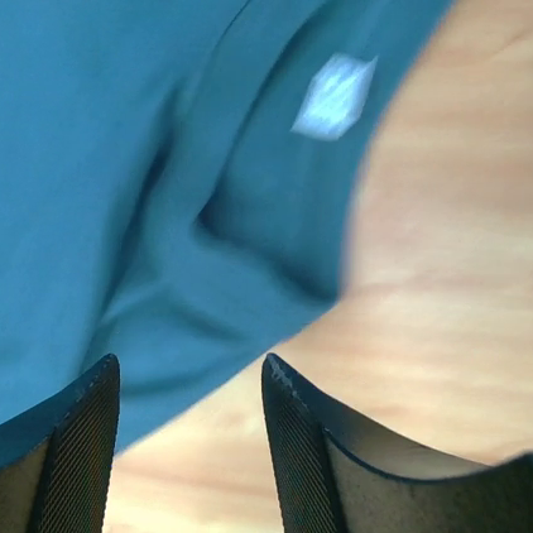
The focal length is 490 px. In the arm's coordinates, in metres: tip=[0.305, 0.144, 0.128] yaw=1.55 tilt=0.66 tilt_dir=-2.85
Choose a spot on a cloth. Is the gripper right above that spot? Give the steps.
Cloth: at (44, 186)
Going straight down, the gripper lands at: (242, 292)
Error right in the image ≈ -0.106 m
Error up in the image ≈ 0.053 m
Image right, in the arm's axes = (cos(yaw), sin(yaw)) = (cos(1.55), sin(1.55)) = (0.021, 1.000)
Image up, in the arm's axes = (-sin(yaw), cos(yaw)) = (-1.000, 0.021)
Move = error right × image right + error up × image up = -0.106 × (0.021, 1.000) + 0.053 × (-1.000, 0.021) = (-0.055, -0.105) m
Goal = tip + move = (0.305, 0.144) + (-0.055, -0.105) = (0.250, 0.039) m
Length of the move = √((-0.055)² + (-0.105)²) = 0.119 m
Lined up (within 0.02 m)? 0.119 ≥ 0.02, so no
